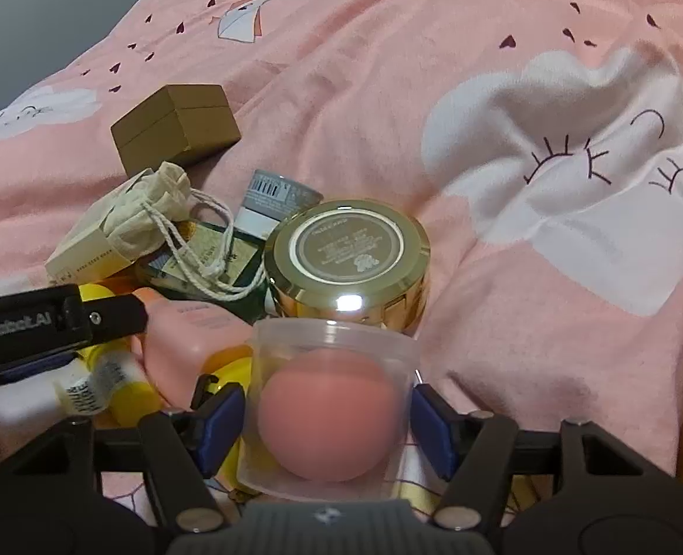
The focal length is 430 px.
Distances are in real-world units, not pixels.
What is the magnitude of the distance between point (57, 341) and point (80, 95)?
0.360 metres

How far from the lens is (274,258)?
19.7cm

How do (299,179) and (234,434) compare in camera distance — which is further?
(299,179)

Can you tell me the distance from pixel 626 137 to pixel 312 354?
19.0 centimetres

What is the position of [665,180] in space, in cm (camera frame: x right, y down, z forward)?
(16.3, -5.0, 17.5)

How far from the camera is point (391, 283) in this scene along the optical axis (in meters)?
0.180

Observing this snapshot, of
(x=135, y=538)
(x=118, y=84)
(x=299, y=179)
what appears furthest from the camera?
(x=118, y=84)

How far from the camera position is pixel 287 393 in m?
0.121

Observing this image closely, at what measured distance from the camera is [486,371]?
0.144 m

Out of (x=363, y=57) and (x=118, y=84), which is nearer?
(x=363, y=57)

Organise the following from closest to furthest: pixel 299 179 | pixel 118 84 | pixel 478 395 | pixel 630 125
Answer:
pixel 478 395 → pixel 630 125 → pixel 299 179 → pixel 118 84

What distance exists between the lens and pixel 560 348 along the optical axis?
5.18 inches

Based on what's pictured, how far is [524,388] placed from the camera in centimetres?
13.3

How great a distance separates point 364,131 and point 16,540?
230 mm

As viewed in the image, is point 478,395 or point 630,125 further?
point 630,125

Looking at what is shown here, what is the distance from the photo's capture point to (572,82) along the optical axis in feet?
0.611

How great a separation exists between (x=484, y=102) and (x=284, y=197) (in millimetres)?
112

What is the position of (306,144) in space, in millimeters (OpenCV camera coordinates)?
(-20, -78, 249)

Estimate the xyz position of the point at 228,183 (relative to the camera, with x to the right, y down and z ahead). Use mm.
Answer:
(-66, -56, 251)

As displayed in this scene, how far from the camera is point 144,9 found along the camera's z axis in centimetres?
49.3

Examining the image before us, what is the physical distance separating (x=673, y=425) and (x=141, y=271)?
25.2 centimetres

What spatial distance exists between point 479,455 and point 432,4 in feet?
0.909

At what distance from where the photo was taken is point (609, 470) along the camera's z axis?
0.236ft
